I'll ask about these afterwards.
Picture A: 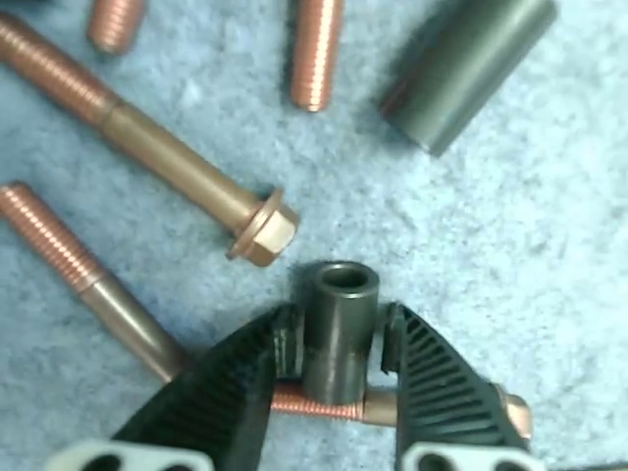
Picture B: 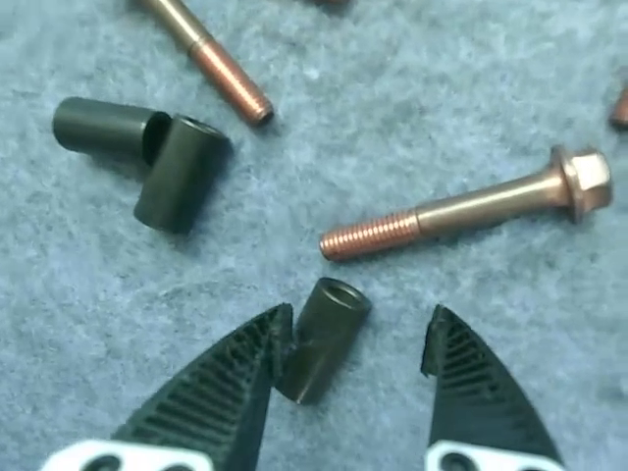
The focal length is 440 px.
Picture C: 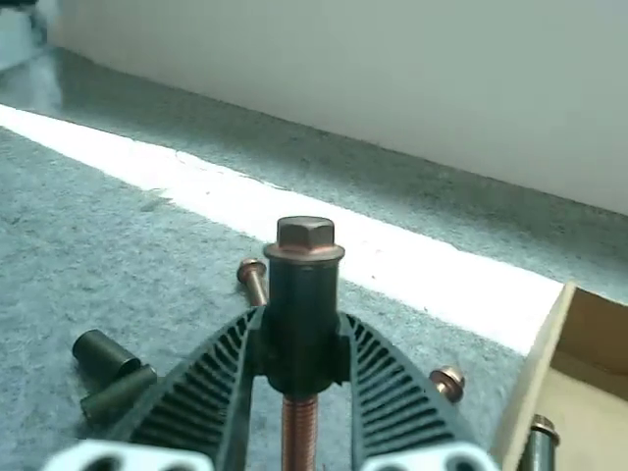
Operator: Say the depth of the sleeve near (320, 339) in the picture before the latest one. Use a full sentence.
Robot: The sleeve near (320, 339) in the picture before the latest one appears at a camera distance of 12.3 cm.
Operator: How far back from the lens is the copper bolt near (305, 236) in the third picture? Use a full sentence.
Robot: The estimated depth of the copper bolt near (305, 236) in the third picture from the camera is 11.2 cm.
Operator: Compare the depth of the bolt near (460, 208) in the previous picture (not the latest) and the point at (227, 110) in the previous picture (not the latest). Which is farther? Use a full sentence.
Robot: Comparing how far the bolt near (460, 208) in the previous picture (not the latest) and the point at (227, 110) in the previous picture (not the latest) are from the camera, the farther is the point at (227, 110) in the previous picture (not the latest).
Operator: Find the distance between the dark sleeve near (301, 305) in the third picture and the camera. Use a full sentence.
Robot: The dark sleeve near (301, 305) in the third picture has a depth from the camera of 11.2 cm.
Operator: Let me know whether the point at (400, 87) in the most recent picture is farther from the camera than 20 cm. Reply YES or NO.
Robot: YES.
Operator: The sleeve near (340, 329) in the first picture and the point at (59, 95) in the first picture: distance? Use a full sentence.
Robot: In the real scene, the sleeve near (340, 329) in the first picture and the point at (59, 95) in the first picture are separated by 7.8 cm, point to point.
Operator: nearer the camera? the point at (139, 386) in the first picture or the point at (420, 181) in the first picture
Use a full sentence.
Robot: In the depth comparison of the point at (139, 386) in the first picture and the point at (420, 181) in the first picture, the closer one is the point at (420, 181) in the first picture.
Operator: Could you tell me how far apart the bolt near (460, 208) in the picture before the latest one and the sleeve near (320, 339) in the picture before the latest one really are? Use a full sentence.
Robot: Between the bolt near (460, 208) in the picture before the latest one and the sleeve near (320, 339) in the picture before the latest one, the distance is 5.2 cm.
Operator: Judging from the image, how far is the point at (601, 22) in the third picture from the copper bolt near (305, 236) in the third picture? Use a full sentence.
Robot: The distance from the point at (601, 22) in the third picture to the copper bolt near (305, 236) in the third picture is 36.2 cm.
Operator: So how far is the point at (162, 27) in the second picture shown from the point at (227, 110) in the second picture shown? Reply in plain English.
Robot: Straight-line distance, the point at (162, 27) in the second picture shown to the point at (227, 110) in the second picture shown: 3.5 cm.
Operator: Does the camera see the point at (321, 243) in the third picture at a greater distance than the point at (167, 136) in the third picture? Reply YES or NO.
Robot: NO.
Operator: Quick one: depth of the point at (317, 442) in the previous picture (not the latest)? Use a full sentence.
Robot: The picture puts the point at (317, 442) in the previous picture (not the latest) at a depth of 14.2 cm.
